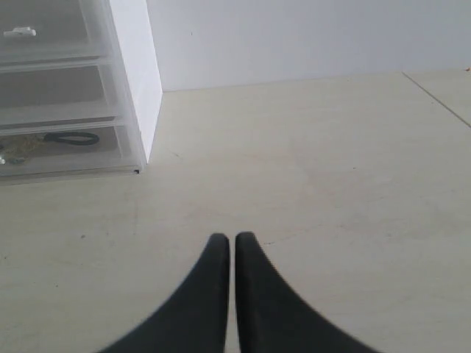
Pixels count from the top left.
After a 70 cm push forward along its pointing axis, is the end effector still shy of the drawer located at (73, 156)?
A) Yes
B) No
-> B) No
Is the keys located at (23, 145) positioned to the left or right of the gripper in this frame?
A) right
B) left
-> B) left
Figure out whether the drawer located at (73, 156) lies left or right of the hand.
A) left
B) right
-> A) left
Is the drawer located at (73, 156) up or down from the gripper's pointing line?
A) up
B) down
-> B) down
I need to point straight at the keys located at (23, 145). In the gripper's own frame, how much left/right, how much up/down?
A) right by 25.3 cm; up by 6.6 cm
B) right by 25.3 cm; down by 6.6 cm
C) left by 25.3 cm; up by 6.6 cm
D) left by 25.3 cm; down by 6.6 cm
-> D) left by 25.3 cm; down by 6.6 cm
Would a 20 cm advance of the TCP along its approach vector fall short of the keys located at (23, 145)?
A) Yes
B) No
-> A) Yes
